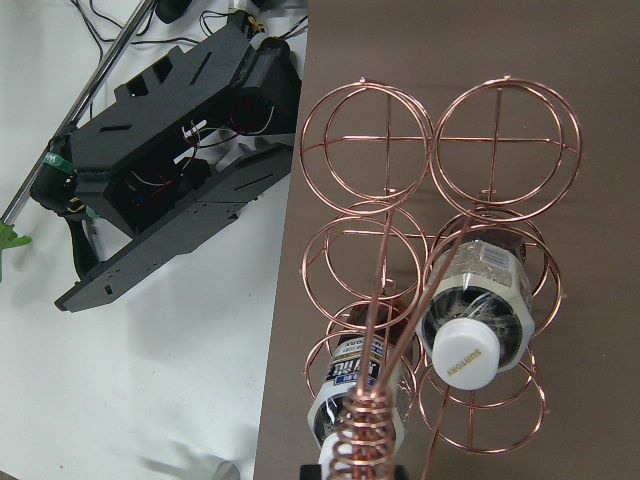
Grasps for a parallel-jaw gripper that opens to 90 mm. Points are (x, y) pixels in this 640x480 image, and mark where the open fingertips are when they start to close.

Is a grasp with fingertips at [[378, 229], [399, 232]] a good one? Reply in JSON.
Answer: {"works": true}

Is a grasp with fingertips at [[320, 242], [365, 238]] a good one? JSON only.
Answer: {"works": false, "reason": "misses"}

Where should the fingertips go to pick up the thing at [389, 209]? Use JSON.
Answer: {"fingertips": [[375, 228], [403, 232]]}

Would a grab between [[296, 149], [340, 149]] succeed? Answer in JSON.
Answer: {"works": false, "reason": "blocked"}

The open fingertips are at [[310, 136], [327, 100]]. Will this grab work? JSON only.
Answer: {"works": false, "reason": "too_narrow"}

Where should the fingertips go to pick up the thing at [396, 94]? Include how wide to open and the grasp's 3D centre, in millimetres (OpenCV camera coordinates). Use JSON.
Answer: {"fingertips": [[370, 60], [376, 119]], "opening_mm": 59, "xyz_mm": [53, -155, 472]}

